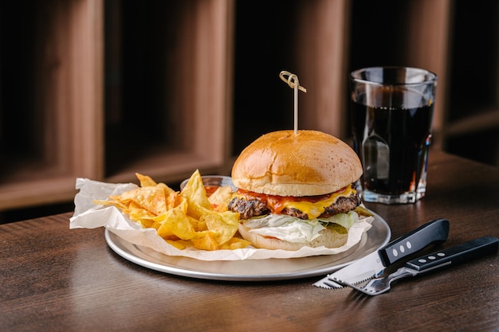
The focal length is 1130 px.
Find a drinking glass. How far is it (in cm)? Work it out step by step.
Position in the image: (393, 130)
Endpoints: (391, 67), (393, 202)
Span in the image = √((393 - 391)² + (202 - 67)²) = 135 px
Physical span ≈ 13.6 cm
Distance from the camera = focal length · physical span / span in the image = 1130 · 13.6 / 135 = 113.8 cm
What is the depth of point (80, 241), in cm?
99.3
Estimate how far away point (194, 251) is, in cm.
94.5
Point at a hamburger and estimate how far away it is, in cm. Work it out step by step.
Position in the image: (296, 190)
Endpoints: (230, 200), (355, 187)
Span in the image = √((355 - 230)² + (200 - 187)²) = 126 px
Physical span ≈ 10.7 cm
Distance from the camera = focal length · physical span / span in the image = 1130 · 10.7 / 126 = 96.0 cm
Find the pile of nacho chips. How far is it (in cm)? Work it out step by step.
Position in the image: (182, 213)
Endpoints: (96, 201), (249, 244)
Span in the image = √((249 - 96)² + (244 - 201)²) = 159 px
Physical span ≈ 13.8 cm
Distance from the camera = focal length · physical span / span in the image = 1130 · 13.8 / 159 = 98.1 cm
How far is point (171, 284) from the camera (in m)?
0.903
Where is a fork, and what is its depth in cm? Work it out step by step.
Position in the image: (429, 263)
Endpoints: (343, 284), (497, 241)
Span in the image = √((497 - 343)² + (284 - 241)²) = 160 px
Physical span ≈ 13.2 cm
Distance from the camera = focal length · physical span / span in the image = 1130 · 13.2 / 160 = 93.2 cm
